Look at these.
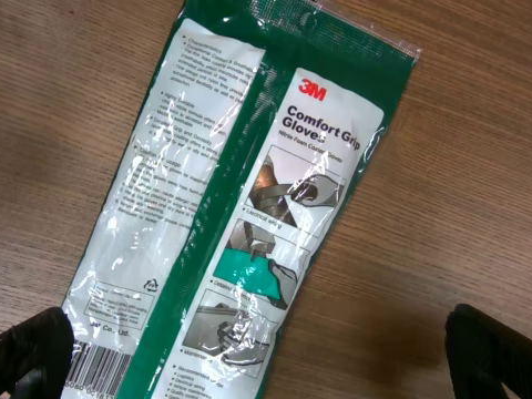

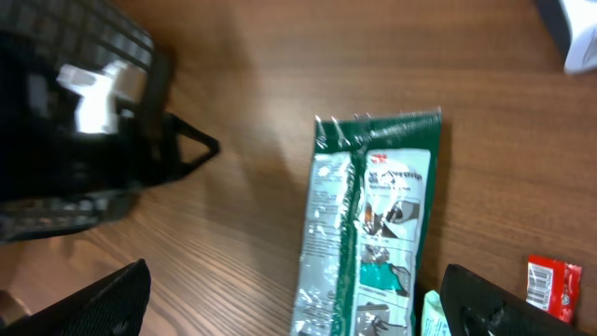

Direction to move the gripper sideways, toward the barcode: right.
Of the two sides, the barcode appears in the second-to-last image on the left.
